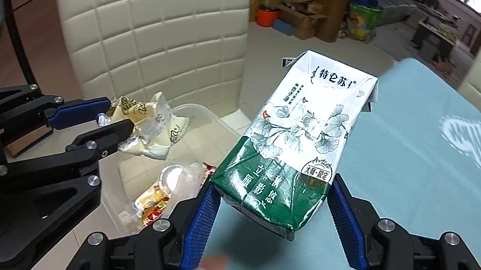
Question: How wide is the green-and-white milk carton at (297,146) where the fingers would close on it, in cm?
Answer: That'd be about 4.7 cm.

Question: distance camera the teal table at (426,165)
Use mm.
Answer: It's roughly 247 mm from the lens.

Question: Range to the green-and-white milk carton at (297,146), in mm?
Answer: It's 111 mm away.

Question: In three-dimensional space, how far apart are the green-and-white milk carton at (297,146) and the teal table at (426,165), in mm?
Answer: About 231 mm apart.

